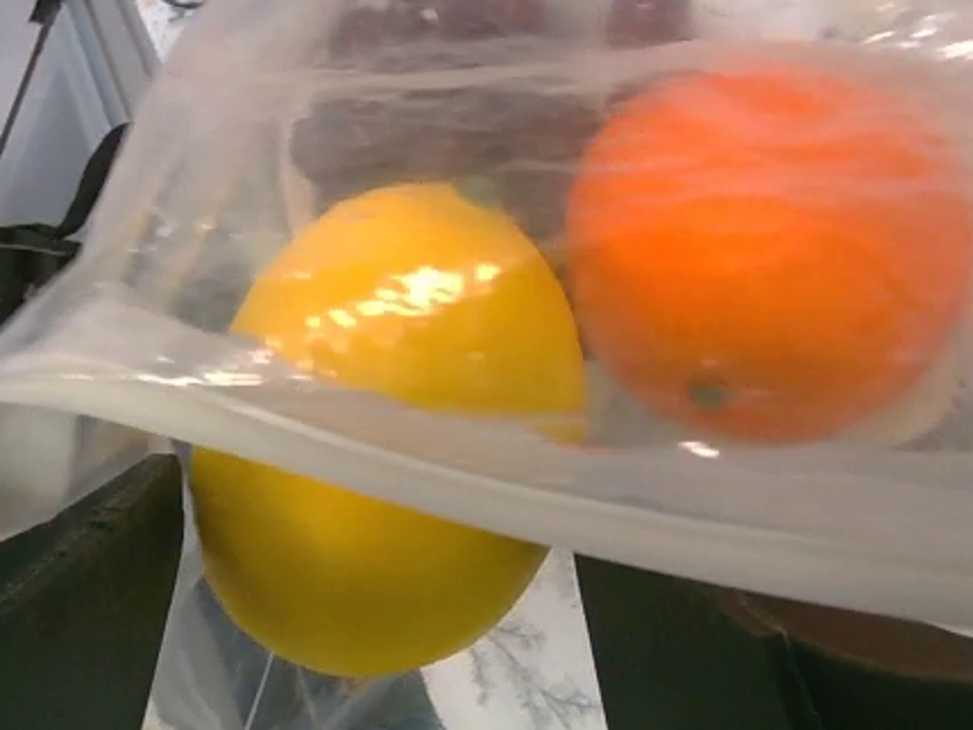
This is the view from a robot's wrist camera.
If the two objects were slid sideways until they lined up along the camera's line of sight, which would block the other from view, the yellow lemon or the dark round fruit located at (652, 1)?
The yellow lemon
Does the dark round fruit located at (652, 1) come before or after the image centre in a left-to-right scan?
After
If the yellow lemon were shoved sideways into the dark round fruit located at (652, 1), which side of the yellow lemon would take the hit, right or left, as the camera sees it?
Right
